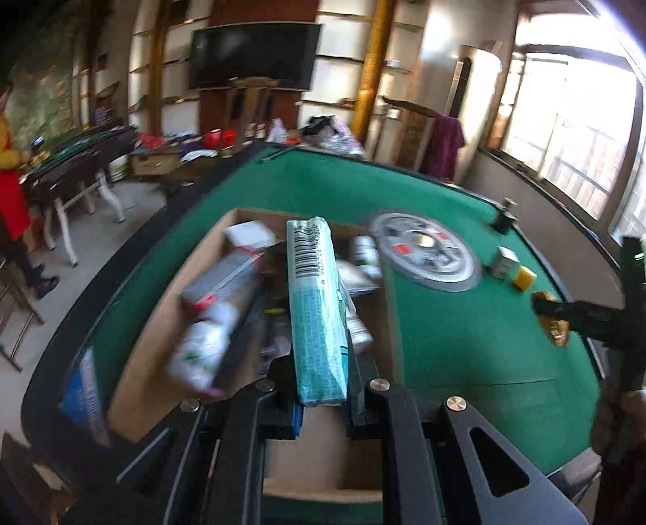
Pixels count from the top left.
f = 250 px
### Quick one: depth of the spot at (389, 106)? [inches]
45.9 inches

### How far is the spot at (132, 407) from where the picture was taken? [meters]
0.134 meters

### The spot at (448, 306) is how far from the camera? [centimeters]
30.4 centimeters

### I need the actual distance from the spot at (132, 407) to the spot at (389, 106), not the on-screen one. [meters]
1.585 meters

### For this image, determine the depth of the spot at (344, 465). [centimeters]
14.9 centimeters

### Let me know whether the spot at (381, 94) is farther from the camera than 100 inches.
no

